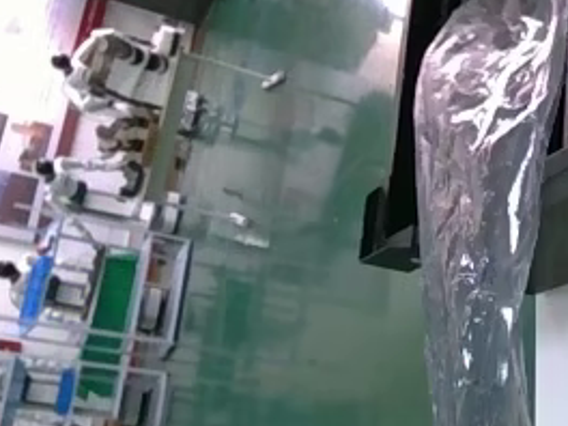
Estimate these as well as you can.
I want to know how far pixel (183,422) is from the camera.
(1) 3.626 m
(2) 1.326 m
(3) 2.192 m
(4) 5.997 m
(4) 5.997 m
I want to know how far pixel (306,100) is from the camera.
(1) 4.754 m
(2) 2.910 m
(1) 4.754 m
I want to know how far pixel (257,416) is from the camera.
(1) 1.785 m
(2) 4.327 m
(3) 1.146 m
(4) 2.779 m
(2) 4.327 m
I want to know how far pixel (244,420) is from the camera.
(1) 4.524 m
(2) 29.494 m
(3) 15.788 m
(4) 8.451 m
(1) 4.524 m
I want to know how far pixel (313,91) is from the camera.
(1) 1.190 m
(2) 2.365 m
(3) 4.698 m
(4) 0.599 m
(3) 4.698 m
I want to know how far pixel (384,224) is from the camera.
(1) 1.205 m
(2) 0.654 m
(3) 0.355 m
(2) 0.654 m
